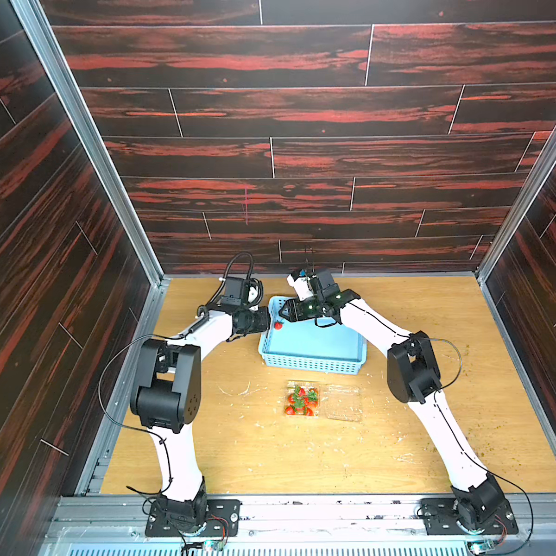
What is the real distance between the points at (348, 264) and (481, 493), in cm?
78.8
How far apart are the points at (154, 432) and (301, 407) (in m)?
0.424
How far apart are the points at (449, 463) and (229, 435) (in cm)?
52.8
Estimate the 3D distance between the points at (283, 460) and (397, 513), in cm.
28.5
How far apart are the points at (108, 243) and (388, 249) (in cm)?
86.6
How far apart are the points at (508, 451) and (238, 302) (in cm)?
75.7
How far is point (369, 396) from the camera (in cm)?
94.0
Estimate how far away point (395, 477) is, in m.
0.810
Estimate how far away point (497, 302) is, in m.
1.181
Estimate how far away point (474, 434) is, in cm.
87.0
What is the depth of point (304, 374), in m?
0.977
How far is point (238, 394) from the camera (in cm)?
94.5
